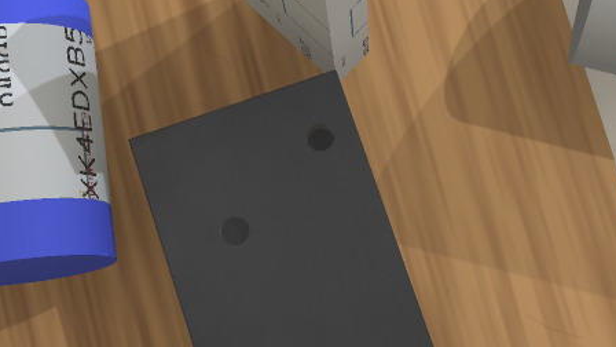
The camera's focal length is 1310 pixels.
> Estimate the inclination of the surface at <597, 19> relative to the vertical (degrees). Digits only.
46
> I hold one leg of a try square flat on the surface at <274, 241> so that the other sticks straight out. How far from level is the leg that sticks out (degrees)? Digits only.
90
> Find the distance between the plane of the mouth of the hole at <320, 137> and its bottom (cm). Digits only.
0.6
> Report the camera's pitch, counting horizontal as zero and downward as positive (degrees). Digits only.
80
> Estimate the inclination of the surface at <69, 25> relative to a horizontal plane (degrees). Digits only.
61
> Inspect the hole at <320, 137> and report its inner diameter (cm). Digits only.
0.7
